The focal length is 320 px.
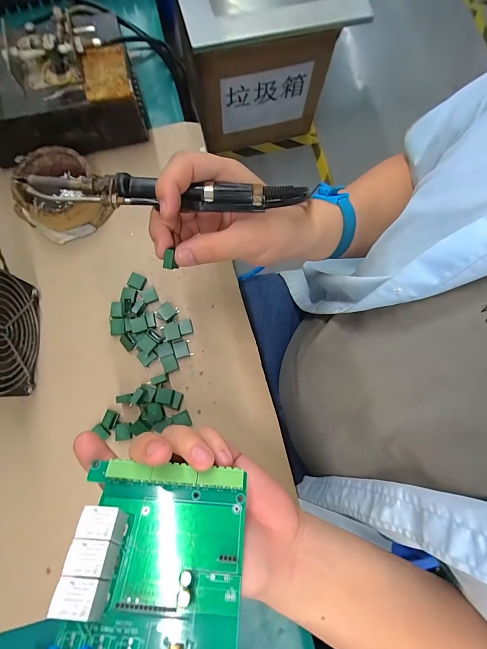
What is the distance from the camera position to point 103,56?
1.132ft

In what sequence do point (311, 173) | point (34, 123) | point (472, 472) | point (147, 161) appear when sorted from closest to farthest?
point (472, 472) → point (34, 123) → point (147, 161) → point (311, 173)

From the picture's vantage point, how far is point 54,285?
36.7 cm

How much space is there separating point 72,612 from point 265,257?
257 millimetres

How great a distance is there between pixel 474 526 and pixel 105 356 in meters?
0.340

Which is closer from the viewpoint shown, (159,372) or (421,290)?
(421,290)

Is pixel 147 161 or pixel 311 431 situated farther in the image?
pixel 147 161

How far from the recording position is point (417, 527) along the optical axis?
0.231 m

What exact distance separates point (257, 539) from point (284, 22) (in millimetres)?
1144

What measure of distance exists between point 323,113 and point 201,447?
1.390m

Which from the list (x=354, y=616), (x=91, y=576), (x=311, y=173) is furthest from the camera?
(x=311, y=173)

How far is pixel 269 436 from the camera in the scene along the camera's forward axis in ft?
1.130

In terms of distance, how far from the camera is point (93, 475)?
8.79 inches

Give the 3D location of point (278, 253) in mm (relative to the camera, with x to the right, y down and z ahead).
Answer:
(30, -62, 281)

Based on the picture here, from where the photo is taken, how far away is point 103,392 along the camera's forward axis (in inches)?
13.84

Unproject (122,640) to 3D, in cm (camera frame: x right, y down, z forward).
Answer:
(-6.4, 16.7, 17.1)

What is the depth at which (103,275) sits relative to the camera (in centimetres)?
37.6

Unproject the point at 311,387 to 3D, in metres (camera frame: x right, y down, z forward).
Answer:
(0.075, 0.070, 0.359)

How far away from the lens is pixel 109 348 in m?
0.353

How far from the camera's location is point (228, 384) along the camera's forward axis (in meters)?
0.355

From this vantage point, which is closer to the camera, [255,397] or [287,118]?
[255,397]

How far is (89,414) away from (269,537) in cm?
23.0

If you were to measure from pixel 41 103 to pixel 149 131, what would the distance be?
4.63 inches
